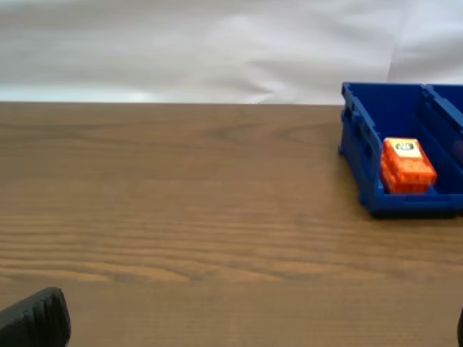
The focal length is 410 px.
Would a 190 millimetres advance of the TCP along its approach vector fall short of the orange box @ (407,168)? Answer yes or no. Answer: Yes.
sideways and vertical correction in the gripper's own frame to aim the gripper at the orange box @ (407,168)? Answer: Right 127 millimetres; down 100 millimetres.
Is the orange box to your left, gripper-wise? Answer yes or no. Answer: No.
